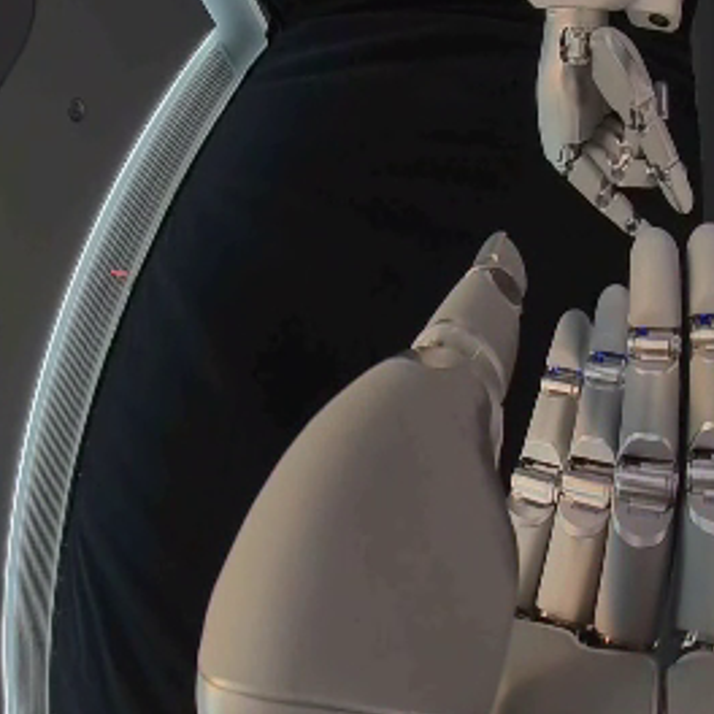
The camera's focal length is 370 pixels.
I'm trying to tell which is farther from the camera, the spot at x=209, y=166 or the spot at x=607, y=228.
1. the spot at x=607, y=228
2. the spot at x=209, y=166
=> 2.
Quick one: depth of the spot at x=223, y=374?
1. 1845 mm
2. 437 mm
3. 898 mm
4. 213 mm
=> 3.
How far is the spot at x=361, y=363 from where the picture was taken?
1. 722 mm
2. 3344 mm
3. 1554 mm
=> 1.
